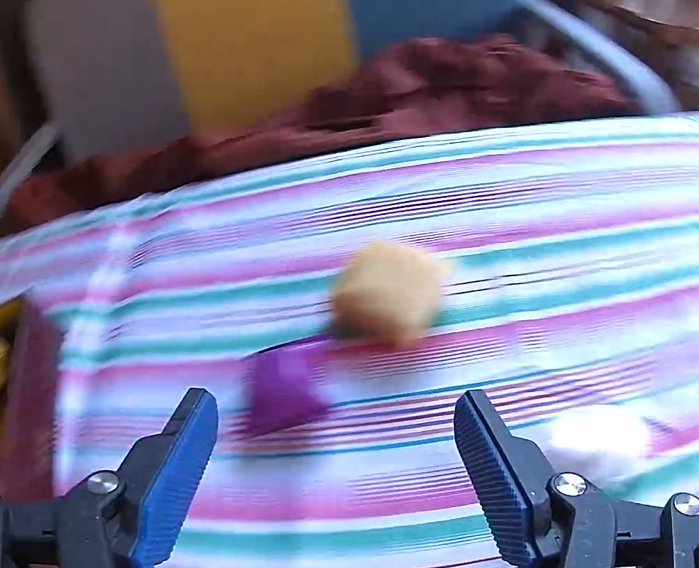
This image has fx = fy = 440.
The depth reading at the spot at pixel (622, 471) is 18.6 cm.
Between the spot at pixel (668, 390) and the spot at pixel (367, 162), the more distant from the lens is the spot at pixel (367, 162).
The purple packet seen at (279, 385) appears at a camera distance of 23.1 cm.
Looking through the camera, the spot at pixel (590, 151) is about 36.4 cm away.
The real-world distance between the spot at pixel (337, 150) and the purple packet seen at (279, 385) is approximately 28.3 cm.
